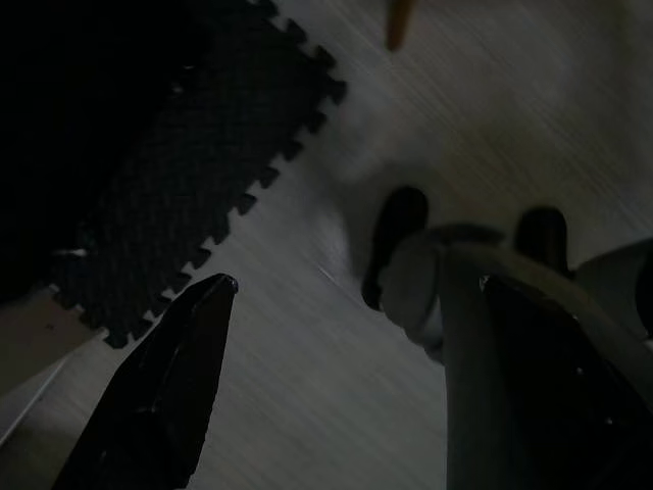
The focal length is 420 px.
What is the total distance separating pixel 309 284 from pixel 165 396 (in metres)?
0.545

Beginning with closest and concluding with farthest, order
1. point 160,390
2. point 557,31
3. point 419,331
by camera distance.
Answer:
1. point 160,390
2. point 419,331
3. point 557,31

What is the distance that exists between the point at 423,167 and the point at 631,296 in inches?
12.77

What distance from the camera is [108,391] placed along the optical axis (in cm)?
7.2

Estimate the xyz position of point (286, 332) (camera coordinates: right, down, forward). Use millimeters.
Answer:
(-65, 130, 621)

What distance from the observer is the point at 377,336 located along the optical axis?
0.629 metres

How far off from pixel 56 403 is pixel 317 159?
0.530 m

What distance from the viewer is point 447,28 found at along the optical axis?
0.564 metres

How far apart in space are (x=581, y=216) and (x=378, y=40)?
388 millimetres

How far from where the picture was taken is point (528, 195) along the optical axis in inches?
23.60

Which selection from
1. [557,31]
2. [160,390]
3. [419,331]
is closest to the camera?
[160,390]

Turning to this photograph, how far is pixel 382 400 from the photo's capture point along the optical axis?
635 millimetres

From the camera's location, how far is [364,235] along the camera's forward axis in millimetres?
606

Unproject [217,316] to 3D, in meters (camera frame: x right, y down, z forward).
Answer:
(-0.027, 0.017, 0.099)

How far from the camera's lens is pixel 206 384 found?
0.088 meters

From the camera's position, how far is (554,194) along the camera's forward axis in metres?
0.600

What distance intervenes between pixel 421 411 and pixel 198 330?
62.5cm

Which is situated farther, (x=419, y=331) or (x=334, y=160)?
(x=334, y=160)

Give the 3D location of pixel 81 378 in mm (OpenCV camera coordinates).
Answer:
(-362, 194, 603)

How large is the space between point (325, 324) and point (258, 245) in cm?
15.2

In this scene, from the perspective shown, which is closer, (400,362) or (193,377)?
(193,377)

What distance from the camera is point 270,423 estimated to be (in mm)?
630
